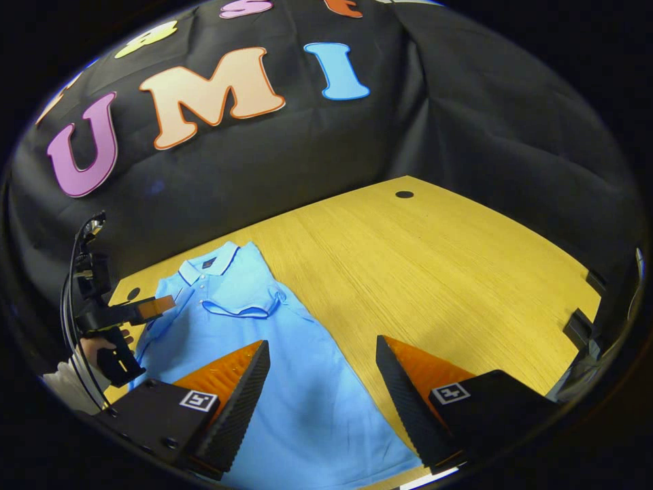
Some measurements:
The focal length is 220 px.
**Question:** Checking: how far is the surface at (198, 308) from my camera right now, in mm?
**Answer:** 353mm or so.

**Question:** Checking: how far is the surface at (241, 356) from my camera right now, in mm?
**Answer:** 112mm or so.

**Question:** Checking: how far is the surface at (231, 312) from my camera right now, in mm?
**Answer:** 325mm or so.

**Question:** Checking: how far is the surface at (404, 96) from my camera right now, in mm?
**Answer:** 587mm or so.

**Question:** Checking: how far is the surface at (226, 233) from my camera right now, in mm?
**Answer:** 605mm or so.

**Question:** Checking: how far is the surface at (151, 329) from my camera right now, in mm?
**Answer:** 267mm or so.

